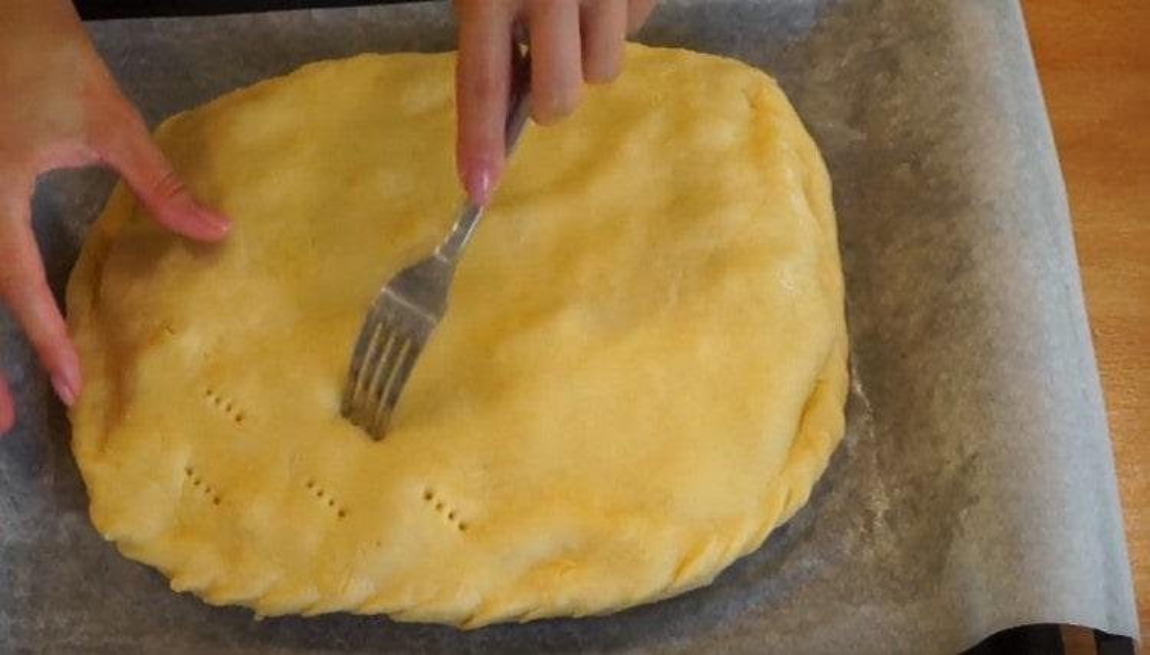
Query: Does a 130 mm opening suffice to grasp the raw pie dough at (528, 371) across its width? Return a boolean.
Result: False
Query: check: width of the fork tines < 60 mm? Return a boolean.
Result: True
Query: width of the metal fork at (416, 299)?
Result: 26 mm.
